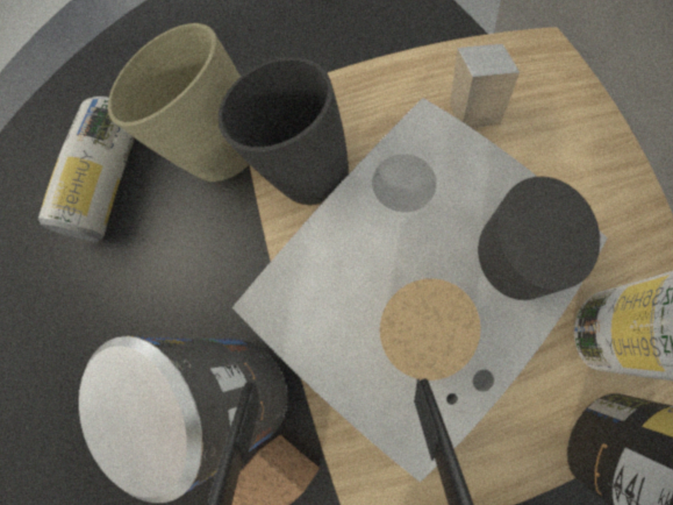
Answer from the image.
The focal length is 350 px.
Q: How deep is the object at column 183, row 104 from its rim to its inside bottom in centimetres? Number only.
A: 9.1
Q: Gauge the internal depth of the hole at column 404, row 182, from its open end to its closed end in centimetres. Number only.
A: 1.0
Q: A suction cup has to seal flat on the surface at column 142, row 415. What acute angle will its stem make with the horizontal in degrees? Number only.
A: 90
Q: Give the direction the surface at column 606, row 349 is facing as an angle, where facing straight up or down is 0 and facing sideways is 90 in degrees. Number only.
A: 90
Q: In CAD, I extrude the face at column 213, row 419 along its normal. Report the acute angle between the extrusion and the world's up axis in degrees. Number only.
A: 90
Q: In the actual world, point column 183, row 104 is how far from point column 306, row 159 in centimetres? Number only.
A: 7.8
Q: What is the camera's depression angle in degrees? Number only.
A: 73
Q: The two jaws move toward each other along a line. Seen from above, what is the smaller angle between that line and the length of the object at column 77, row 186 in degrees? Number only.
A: 80
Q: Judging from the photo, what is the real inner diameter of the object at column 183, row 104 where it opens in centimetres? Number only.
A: 7.8
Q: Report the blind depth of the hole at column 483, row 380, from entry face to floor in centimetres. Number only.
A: 1.1
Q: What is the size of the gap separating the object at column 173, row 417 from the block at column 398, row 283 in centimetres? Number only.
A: 1.1
